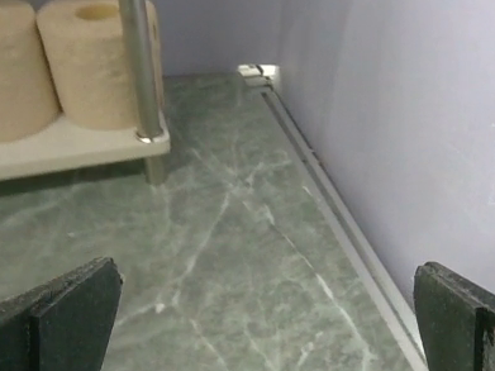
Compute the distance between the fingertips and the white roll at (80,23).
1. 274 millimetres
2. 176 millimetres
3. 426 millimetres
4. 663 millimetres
3.
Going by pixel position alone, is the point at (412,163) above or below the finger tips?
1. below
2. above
2.
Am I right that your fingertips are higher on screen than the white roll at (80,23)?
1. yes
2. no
2.
